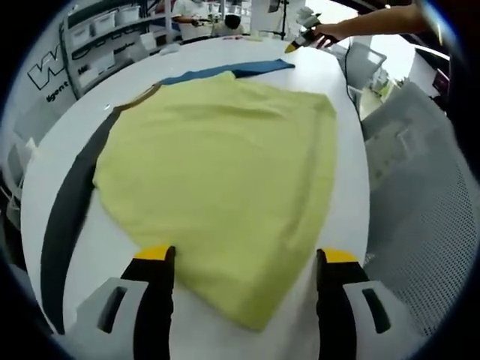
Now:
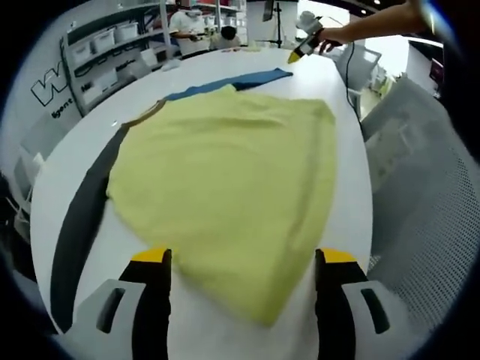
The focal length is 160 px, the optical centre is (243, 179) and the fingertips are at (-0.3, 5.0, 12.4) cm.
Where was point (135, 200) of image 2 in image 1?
[122, 190]
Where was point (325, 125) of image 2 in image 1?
[325, 119]
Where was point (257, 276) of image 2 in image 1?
[249, 275]
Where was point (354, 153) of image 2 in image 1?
[354, 150]
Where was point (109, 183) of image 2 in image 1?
[96, 171]
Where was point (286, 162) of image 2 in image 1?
[284, 155]
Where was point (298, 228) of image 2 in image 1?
[295, 226]
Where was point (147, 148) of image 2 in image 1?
[138, 134]
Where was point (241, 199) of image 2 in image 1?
[235, 194]
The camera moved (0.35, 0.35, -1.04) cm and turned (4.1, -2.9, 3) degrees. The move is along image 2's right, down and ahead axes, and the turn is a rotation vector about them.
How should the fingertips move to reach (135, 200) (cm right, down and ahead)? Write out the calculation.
Same point in image 1: (122, 190)
Lens distortion: too large to triangulate
Estimated depth ≈ 15.3 cm
Right of the camera ≈ -12.5 cm
Down from the camera ≈ 2.4 cm
From the fingertips = (right, down, depth) - fingertips = (-12.5, 2.4, 15.3) - (-0.3, 5.0, 12.4) = (-12.2, -2.6, 2.9) cm
Would the fingertips close on that exact spot? no
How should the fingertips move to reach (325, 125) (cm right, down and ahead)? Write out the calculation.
Same point in image 1: (325, 119)
Lens distortion: too large to triangulate
Estimated depth ≈ 23.8 cm
Right of the camera ≈ 14.1 cm
Down from the camera ≈ -9.3 cm
From the fingertips = (right, down, depth) - fingertips = (14.1, -9.3, 23.8) - (-0.3, 5.0, 12.4) = (14.4, -14.3, 11.4) cm
Would the fingertips close on that exact spot? no
